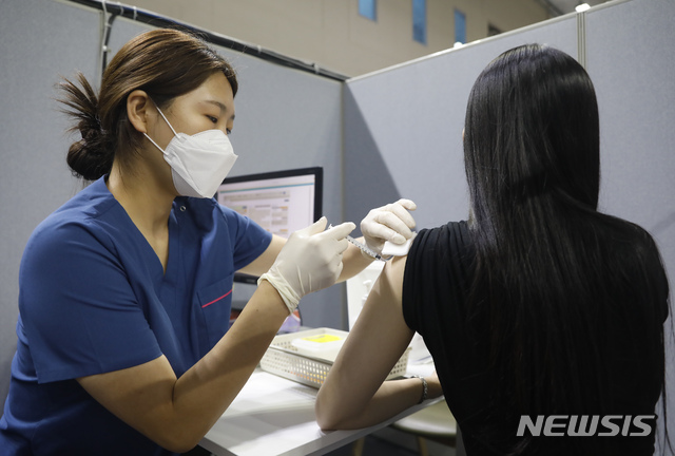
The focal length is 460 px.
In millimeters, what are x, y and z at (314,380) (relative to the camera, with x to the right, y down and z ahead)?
(-53, 356, 1069)

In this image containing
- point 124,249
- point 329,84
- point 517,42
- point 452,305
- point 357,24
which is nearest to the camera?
point 452,305

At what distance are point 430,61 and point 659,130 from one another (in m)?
0.79

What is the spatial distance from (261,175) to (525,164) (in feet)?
3.62

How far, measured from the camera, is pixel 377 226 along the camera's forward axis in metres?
0.93

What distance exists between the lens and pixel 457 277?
685 millimetres

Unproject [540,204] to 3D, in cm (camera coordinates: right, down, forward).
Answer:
(29, -3, 65)

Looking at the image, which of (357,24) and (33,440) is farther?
(357,24)

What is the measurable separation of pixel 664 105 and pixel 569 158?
2.72 ft

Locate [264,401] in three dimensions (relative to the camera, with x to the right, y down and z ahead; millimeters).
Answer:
(-162, 383, 1011)

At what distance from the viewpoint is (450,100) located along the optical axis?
5.48 ft

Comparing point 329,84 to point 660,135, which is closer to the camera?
point 660,135

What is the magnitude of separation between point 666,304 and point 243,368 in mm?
672

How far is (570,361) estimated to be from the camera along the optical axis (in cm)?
62

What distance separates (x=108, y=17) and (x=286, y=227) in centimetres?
85

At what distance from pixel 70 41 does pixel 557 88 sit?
1.34 m

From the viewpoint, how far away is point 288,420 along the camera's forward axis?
913 millimetres

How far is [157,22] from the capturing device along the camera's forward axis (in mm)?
1521

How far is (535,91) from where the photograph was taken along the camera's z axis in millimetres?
664

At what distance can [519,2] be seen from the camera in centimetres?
546

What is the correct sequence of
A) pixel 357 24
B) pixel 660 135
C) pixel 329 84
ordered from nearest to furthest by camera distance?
pixel 660 135
pixel 329 84
pixel 357 24

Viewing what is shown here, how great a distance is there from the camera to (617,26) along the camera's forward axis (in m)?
1.32

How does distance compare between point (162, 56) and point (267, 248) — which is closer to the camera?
point (162, 56)
